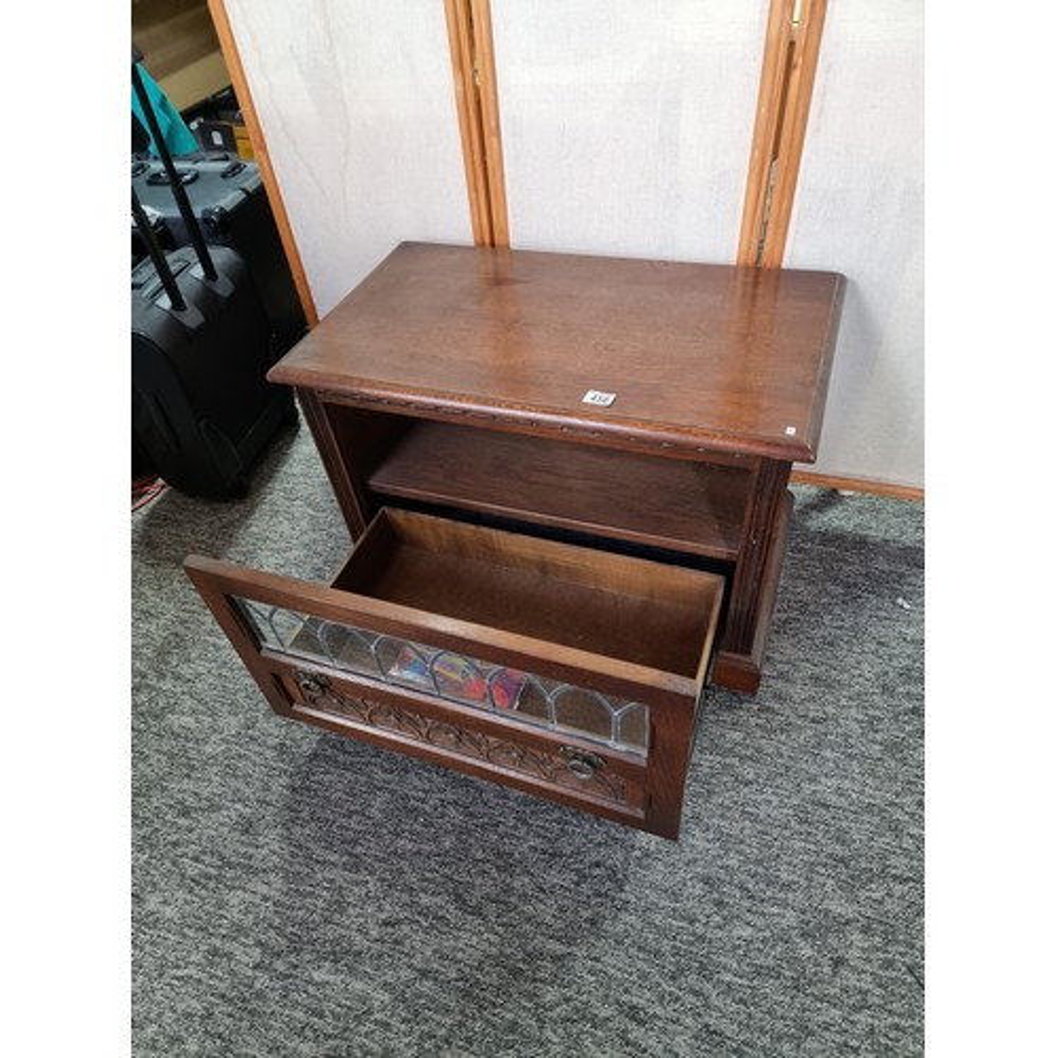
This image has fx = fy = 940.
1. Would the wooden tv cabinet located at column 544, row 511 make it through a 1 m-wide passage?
yes
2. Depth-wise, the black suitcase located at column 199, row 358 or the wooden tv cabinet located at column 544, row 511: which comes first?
I'd say the wooden tv cabinet.
